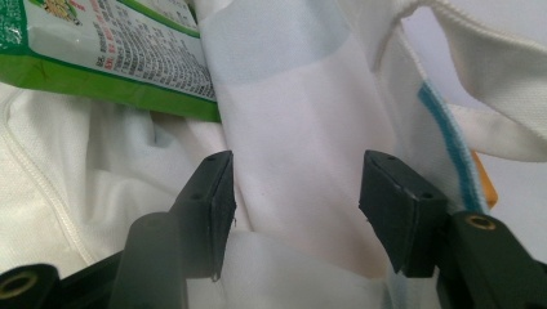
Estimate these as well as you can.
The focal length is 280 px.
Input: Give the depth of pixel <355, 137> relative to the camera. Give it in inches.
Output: 5.2
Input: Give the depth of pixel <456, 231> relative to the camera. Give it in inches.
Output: 2.4
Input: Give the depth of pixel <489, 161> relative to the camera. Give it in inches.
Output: 7.1
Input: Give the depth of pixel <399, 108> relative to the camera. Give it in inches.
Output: 3.5
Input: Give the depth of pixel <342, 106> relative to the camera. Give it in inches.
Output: 5.2
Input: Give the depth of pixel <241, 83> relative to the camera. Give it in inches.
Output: 5.6
